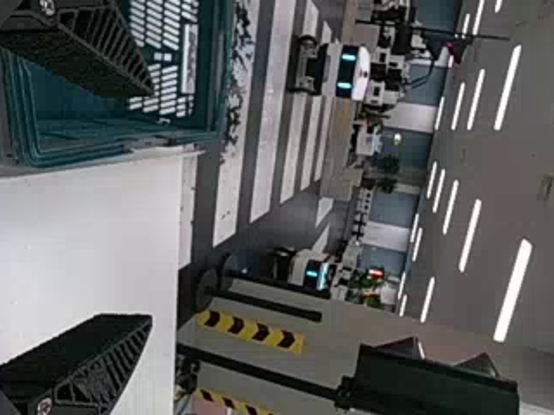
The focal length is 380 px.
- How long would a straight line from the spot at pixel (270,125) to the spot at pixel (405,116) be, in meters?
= 11.14
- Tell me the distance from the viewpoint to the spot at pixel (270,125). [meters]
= 3.54
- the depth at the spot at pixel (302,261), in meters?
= 4.39
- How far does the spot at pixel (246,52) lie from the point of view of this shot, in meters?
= 2.70
